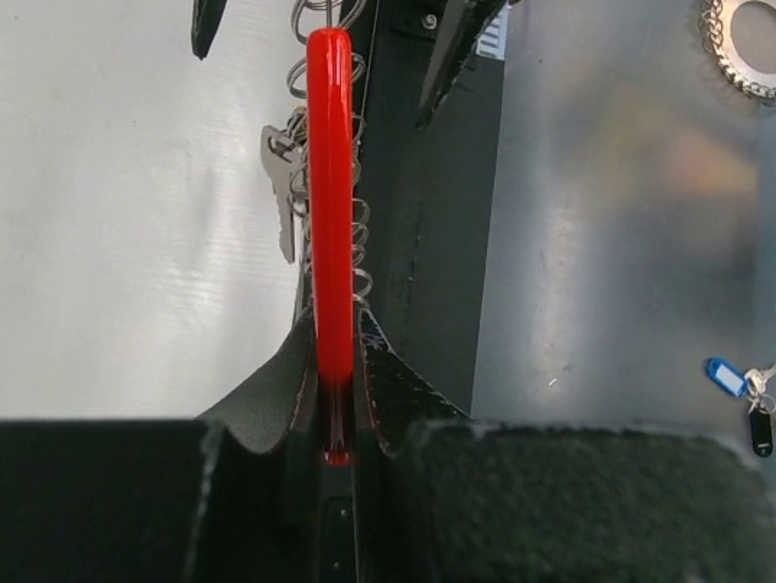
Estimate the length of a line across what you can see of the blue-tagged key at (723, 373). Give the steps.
Real span ~ 5.0 cm
Endpoints: (707, 361), (747, 393)
Span in pixels = sqrt((747 - 707)**2 + (393 - 361)**2) = 51 px
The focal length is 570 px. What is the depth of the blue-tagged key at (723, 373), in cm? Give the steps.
Depth = focal length * real span / span in pixels = 570 * 5.0 / 51 = 55.9 cm
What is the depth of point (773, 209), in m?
0.598
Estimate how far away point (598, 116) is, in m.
0.562
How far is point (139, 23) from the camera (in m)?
0.470
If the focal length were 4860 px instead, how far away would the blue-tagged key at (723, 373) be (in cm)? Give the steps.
Depth = focal length * real span / span in pixels = 4860 * 5.0 / 51 = 476.5 cm
